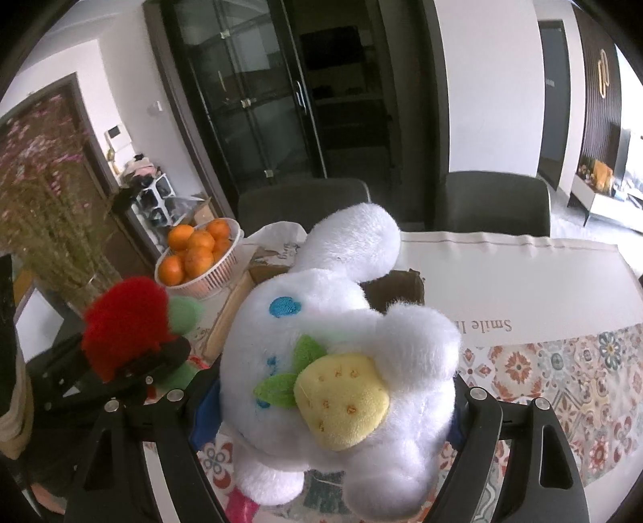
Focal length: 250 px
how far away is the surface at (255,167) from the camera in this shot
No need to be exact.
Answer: 150 cm
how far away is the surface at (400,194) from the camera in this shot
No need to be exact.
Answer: 160 cm
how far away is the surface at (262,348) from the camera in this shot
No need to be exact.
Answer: 7 cm
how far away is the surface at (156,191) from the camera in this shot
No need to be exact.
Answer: 140 cm
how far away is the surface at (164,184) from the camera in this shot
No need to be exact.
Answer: 146 cm
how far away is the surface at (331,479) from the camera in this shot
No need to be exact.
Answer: 23 cm
